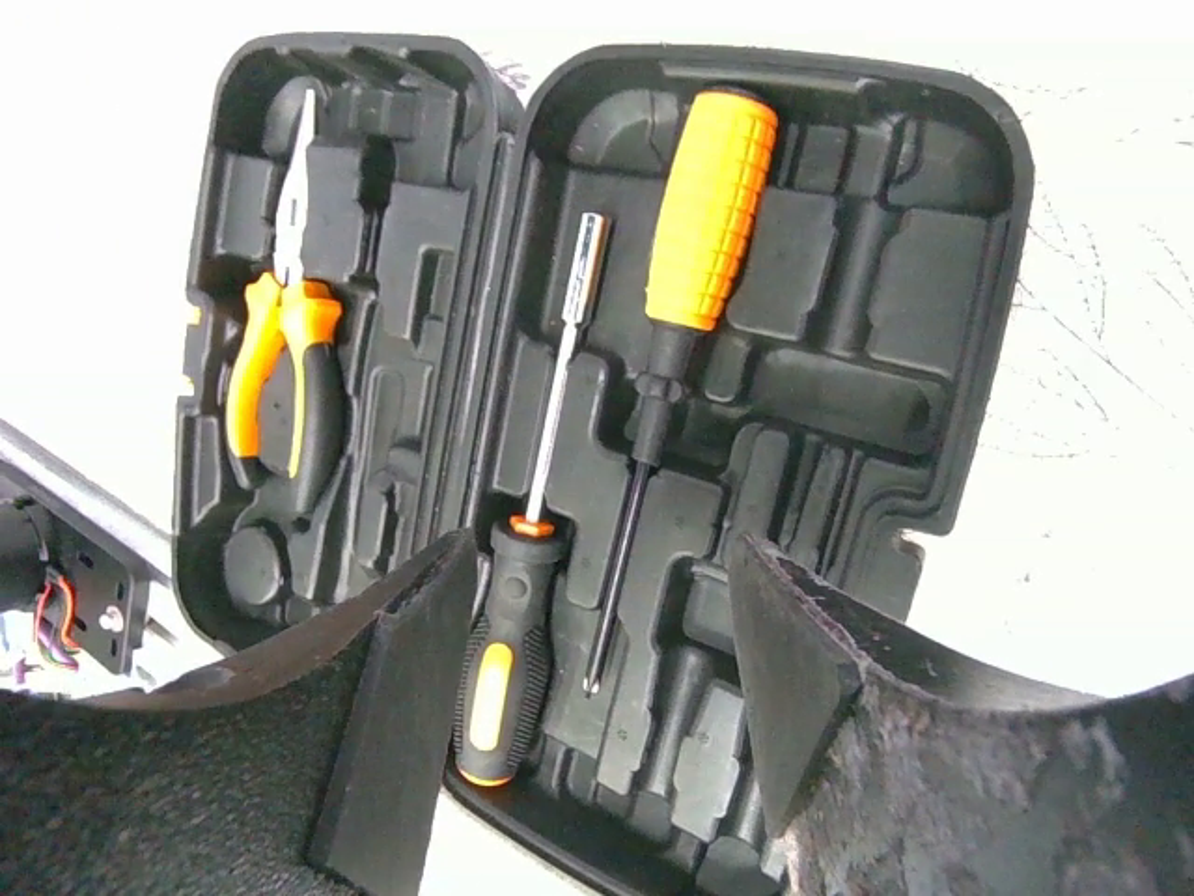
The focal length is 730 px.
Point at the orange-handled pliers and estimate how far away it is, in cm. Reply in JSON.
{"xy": [291, 308], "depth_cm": 28.3}
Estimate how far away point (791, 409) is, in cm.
20.9
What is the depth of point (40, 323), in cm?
42.1
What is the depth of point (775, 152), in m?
0.199
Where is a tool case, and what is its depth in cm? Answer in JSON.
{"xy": [823, 439], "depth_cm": 19.8}
